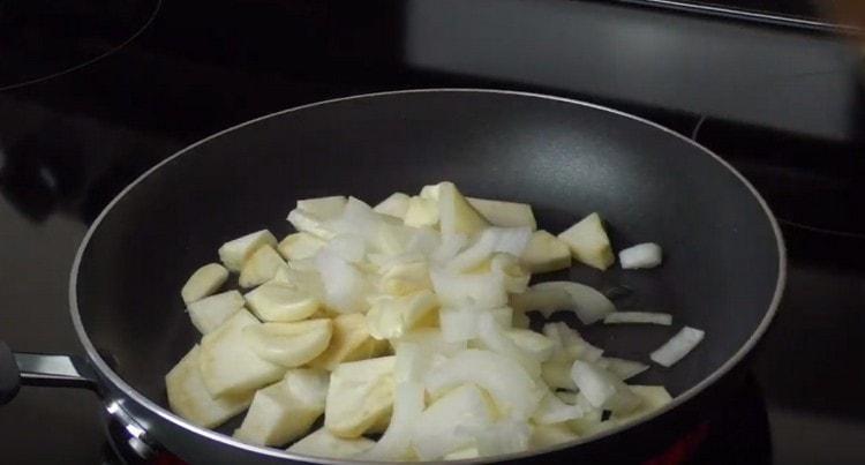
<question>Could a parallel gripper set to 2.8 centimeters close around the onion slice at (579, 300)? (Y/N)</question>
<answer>Y.</answer>
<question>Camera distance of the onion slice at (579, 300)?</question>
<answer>~68 centimeters.</answer>
